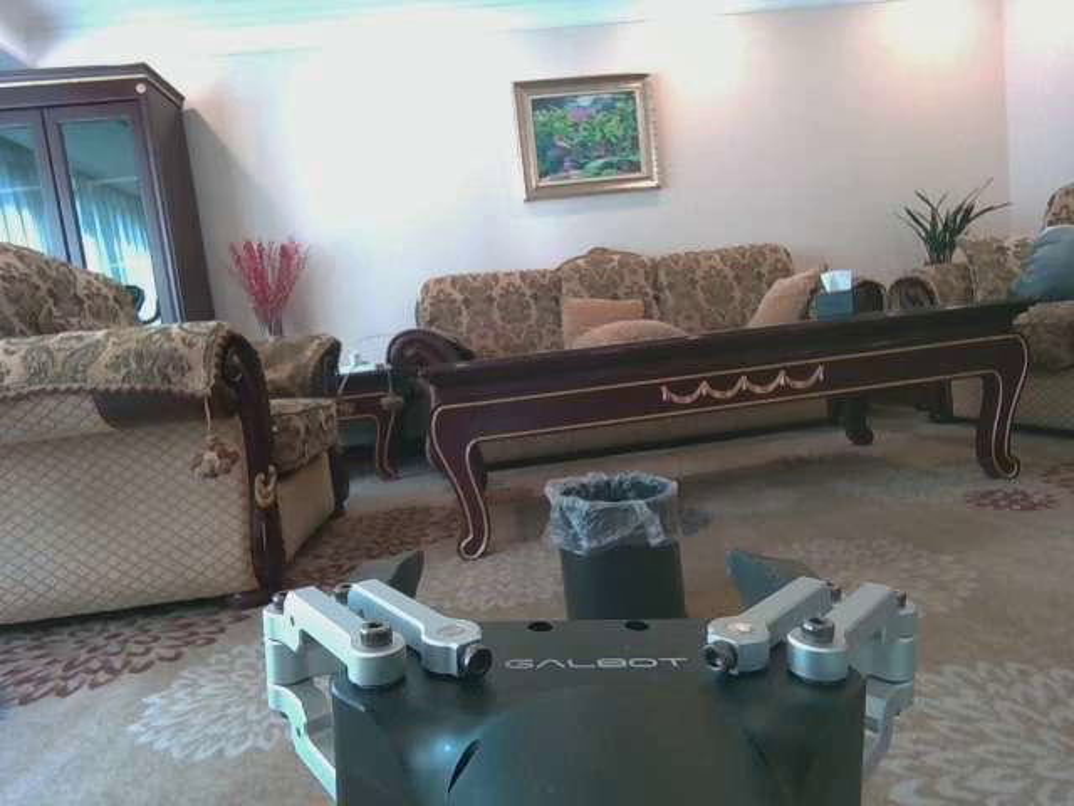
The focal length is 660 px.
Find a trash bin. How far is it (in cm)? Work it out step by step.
Position in the image: (613, 524)
Edge pixels: (558, 549), (676, 543)
Span in pixels = √((676 - 558)² + (549 - 543)²) = 118 px
True span ≈ 19.8 cm
Distance from the camera = focal length · true span / span in pixels = 660 · 19.8 / 118 = 110.7 cm
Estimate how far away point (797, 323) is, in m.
1.711
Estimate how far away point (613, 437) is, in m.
2.911
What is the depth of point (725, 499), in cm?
205.0
